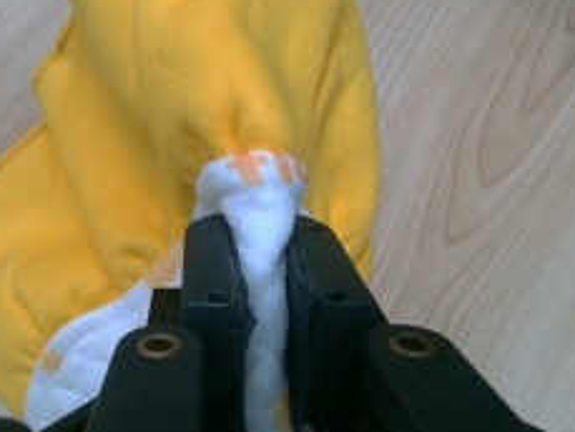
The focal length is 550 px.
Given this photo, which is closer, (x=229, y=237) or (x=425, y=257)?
(x=229, y=237)

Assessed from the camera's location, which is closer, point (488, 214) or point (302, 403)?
point (302, 403)

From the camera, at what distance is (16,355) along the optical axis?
0.156 meters

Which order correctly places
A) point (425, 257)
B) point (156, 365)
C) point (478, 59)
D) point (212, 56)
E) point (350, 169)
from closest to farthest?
point (156, 365) < point (212, 56) < point (350, 169) < point (425, 257) < point (478, 59)

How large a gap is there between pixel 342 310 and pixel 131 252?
8.1 cm

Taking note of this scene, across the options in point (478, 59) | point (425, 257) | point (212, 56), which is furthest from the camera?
point (478, 59)

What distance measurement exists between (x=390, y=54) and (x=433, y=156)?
50 millimetres

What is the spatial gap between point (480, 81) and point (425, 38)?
0.096ft

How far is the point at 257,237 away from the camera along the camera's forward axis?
0.095m

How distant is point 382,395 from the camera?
6.9cm

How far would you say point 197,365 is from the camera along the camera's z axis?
6.7 cm

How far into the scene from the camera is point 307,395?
3.23 inches

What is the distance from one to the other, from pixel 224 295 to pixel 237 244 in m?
0.018

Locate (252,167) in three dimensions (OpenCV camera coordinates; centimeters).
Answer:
(-0.6, -0.8, 9.5)

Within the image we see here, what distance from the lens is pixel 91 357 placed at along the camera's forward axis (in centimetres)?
12.1

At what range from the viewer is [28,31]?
22.1cm

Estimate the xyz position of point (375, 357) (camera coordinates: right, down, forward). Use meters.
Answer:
(0.011, 0.018, 0.072)

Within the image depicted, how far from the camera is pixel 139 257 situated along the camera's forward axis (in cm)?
14.2

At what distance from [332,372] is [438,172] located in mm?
157

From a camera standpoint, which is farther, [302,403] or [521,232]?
[521,232]

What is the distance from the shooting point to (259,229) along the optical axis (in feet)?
0.312

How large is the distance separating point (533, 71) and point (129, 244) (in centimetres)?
19.0

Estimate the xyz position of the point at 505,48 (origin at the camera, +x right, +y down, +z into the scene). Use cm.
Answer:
(9.1, -7.1, 25.0)
